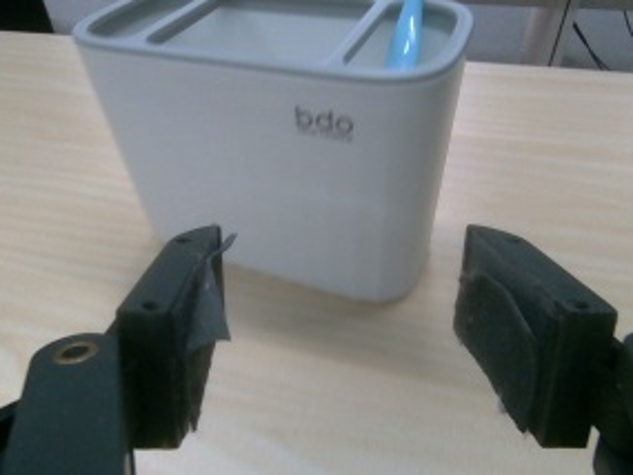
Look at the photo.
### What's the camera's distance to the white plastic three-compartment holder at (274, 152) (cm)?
17.5 cm

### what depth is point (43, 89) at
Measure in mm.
403 mm

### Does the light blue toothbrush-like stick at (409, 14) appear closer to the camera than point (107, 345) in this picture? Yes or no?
no

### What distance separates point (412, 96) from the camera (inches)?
5.6 in

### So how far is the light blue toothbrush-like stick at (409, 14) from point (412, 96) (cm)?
5.7 cm

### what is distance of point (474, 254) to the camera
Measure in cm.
9.5 cm

